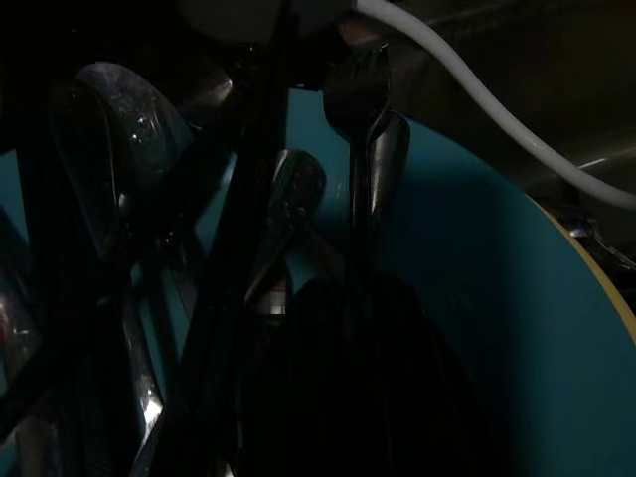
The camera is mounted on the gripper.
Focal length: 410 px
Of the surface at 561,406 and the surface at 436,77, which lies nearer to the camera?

the surface at 561,406

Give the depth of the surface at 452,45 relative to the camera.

Around 25.0 centimeters.

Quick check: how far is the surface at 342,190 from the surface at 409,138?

The distance is about 2.5 centimeters.

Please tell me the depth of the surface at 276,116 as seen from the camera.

It's roughly 12.3 centimeters from the lens.

